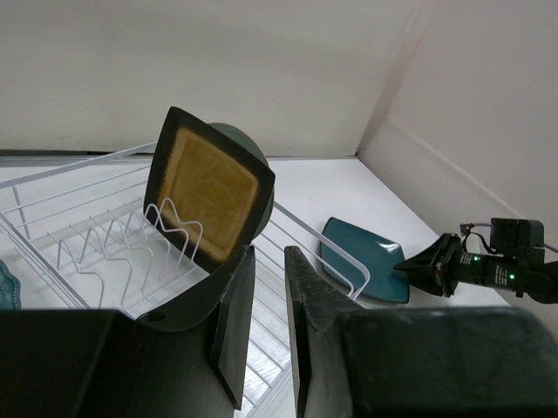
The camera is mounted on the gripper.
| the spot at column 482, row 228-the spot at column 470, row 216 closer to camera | spot at column 482, row 228 |
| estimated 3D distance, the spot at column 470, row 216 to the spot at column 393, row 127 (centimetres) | 34 |
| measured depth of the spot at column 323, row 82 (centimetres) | 84 |
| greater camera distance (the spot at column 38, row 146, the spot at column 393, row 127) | spot at column 393, row 127 |
